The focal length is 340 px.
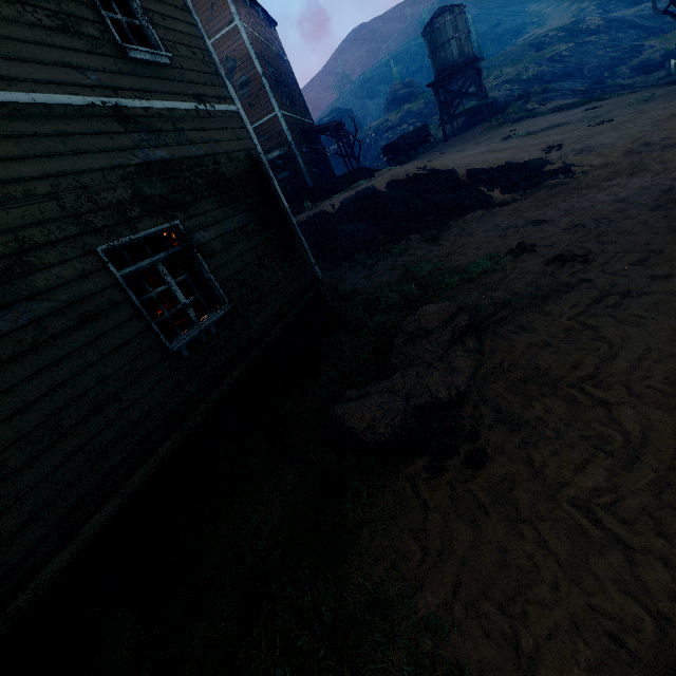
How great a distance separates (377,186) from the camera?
45.1 feet

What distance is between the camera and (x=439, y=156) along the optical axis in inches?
681

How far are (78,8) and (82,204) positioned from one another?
2.87 m

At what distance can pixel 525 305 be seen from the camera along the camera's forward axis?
534 cm

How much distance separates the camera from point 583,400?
3.37 meters

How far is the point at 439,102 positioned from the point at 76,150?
23.7 meters

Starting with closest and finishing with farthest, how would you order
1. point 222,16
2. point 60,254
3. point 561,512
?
point 561,512, point 60,254, point 222,16

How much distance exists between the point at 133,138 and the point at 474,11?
91346mm

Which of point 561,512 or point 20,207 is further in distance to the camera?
point 20,207

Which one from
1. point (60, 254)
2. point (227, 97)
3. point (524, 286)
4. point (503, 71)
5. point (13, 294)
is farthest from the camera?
point (503, 71)

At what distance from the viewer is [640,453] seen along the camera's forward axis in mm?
2711

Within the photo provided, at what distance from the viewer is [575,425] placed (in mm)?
3184

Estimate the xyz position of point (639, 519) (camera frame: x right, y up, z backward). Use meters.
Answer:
(2.08, -1.25, -2.33)

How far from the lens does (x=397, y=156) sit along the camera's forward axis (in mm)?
23266

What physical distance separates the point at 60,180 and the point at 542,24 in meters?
70.9

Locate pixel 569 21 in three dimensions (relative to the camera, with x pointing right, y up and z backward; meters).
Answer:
(23.21, 31.68, -33.84)

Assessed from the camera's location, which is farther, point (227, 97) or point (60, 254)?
point (227, 97)

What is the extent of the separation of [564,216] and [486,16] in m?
73.6

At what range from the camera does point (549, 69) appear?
29.1 m

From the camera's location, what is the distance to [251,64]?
16.9 m

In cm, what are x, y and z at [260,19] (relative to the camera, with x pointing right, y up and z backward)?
(-453, 1858, -1972)

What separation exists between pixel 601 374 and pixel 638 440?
913mm

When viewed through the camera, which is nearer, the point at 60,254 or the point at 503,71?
the point at 60,254
